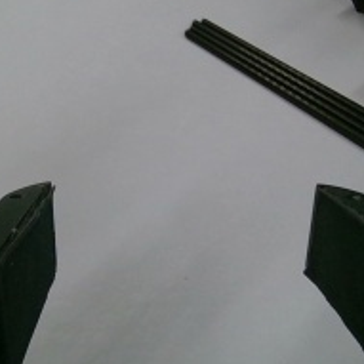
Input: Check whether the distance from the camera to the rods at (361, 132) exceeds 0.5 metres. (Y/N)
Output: N.
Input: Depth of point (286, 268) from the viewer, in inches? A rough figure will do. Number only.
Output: 7
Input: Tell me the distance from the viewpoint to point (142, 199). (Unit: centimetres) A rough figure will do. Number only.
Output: 18
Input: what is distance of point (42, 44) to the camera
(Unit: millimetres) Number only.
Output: 232
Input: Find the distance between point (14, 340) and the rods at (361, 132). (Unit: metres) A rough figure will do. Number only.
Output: 0.19
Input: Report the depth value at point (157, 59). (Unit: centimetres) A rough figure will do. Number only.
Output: 23
